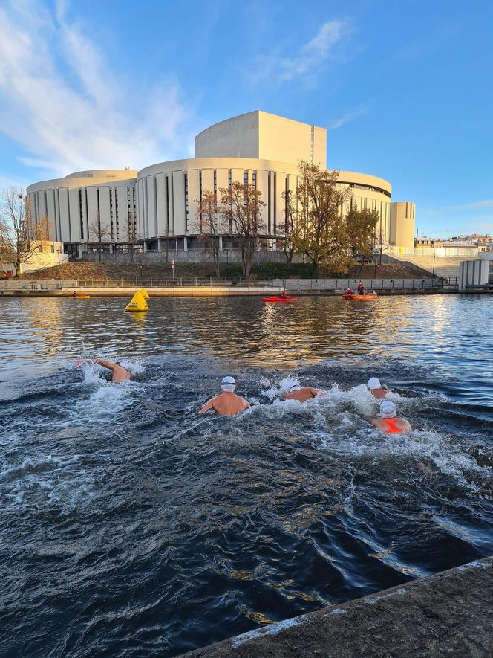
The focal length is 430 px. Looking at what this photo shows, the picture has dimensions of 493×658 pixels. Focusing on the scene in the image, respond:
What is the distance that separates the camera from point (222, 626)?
3.41 meters

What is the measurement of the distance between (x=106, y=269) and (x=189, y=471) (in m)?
77.9

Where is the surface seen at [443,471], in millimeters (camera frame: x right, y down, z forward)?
(2760, 1996, 6070)

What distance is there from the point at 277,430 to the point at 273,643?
17.5 feet

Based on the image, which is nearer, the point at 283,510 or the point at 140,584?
the point at 140,584

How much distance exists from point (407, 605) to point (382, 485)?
3226 mm

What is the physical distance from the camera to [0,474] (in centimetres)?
591

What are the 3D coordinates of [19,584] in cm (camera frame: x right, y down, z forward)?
(-203, 228, 389)

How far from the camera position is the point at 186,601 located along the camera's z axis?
3719mm

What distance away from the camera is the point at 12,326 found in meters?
23.6

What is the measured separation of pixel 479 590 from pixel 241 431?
5101 mm

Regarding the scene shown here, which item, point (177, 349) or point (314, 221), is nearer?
point (177, 349)

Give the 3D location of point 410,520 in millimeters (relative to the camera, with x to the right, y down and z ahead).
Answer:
(1848, 2162, 4895)

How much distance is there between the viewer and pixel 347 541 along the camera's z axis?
4520 millimetres

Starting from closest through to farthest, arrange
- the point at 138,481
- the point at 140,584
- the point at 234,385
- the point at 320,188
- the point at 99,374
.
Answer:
the point at 140,584 → the point at 138,481 → the point at 234,385 → the point at 99,374 → the point at 320,188

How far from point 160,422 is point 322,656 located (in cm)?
615

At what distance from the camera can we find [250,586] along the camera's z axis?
152 inches

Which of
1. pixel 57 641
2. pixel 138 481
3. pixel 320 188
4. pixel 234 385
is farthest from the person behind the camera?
pixel 320 188

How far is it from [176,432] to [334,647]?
18.1ft

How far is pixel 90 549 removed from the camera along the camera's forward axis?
437cm

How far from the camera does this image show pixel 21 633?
10.9 ft

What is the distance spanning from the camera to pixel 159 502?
5266 mm

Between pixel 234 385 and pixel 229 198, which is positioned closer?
pixel 234 385
